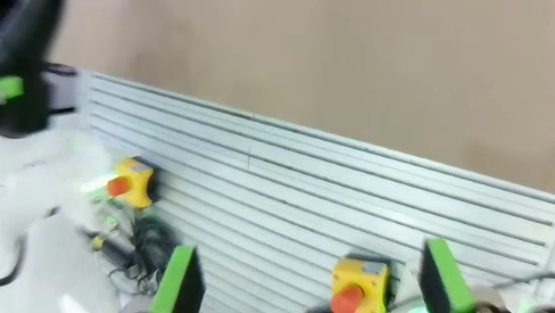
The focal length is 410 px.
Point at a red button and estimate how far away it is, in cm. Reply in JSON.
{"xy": [346, 302], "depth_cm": 51.8}
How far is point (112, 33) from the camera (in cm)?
59.9
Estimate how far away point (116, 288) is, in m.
0.933
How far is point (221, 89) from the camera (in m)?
0.506
